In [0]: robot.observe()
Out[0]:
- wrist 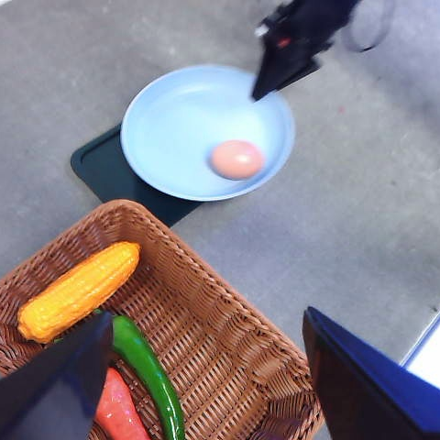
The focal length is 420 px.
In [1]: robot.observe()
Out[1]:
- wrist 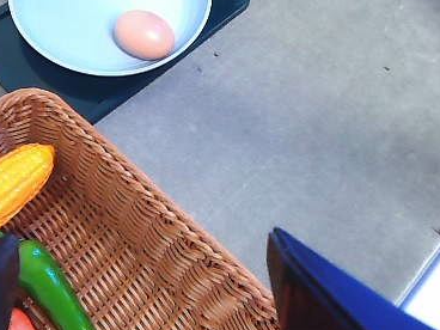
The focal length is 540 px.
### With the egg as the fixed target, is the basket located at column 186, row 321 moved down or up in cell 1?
up

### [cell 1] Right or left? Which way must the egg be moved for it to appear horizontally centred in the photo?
right

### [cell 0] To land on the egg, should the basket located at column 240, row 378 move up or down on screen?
up

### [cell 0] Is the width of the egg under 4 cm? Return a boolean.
false

